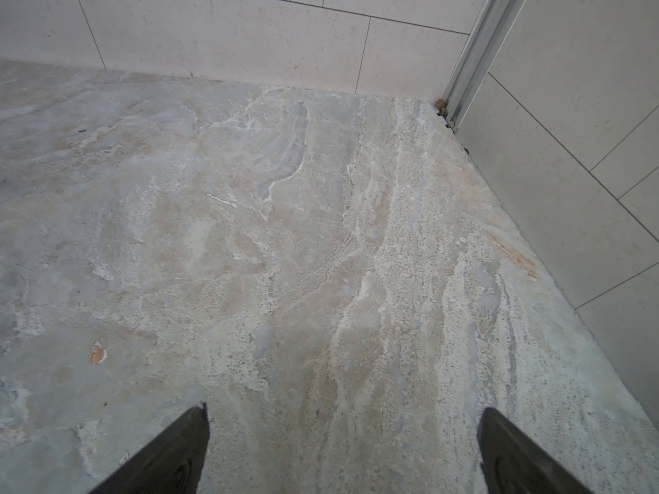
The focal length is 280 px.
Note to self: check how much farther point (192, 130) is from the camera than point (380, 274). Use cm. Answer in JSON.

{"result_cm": 7}

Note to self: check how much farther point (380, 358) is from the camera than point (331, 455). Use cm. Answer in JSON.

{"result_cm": 4}

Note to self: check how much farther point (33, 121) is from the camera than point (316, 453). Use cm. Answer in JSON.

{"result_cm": 12}

